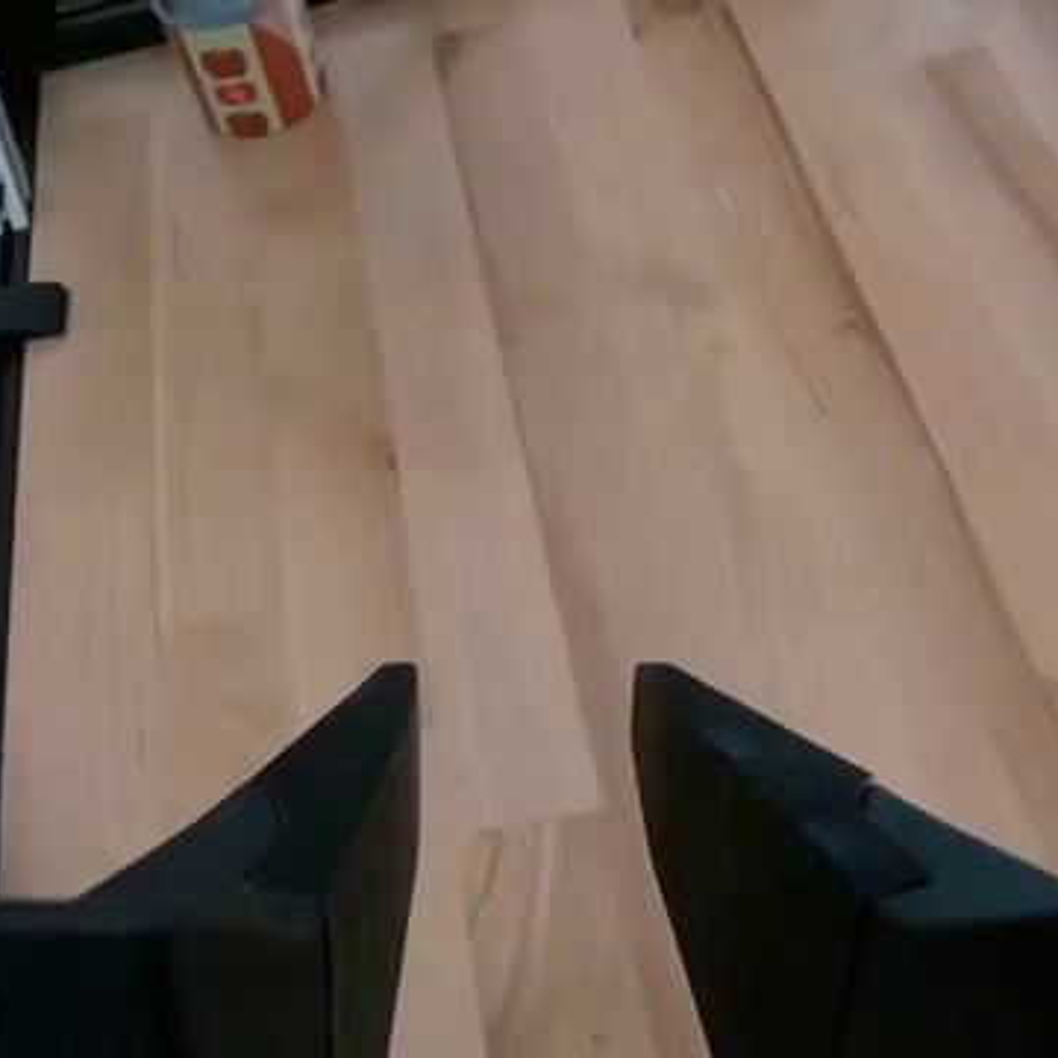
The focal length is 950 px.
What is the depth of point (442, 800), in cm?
29.7
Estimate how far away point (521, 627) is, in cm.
31.9
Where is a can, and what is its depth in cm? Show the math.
Pixel: (242, 42)
Endpoints: (186, 69), (318, 69)
Apparent size = 318 - 186 = 132 px
Real size: about 5.9 cm
Depth = focal length * real size / apparent size = 950 * 5.9 / 132 = 42.5 cm
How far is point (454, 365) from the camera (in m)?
0.37
